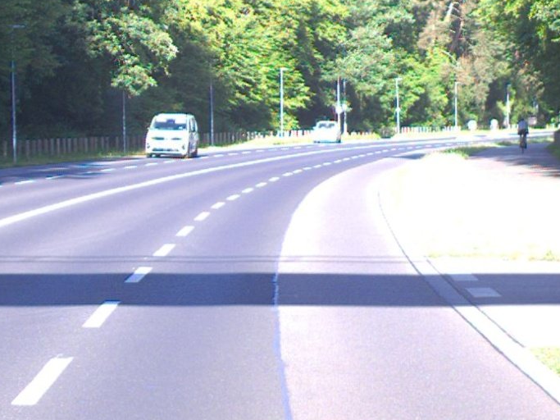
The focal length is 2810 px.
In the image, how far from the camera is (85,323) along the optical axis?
21.5 m

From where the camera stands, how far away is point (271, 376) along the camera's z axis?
1723 centimetres

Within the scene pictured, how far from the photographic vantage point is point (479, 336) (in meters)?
20.8

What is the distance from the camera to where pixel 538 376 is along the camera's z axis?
57.6 feet
